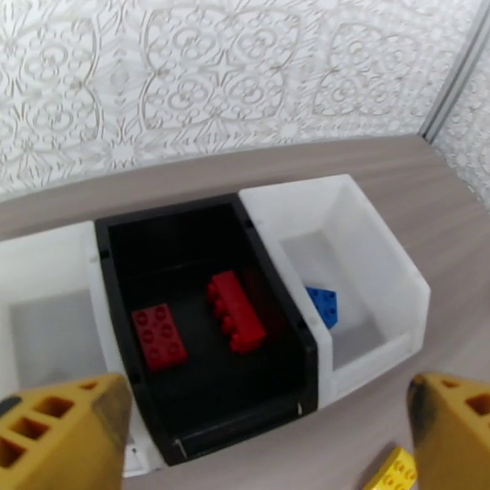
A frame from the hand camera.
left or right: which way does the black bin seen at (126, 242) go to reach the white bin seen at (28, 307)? Left.
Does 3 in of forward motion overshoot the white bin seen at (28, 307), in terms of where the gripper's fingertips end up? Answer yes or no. No.
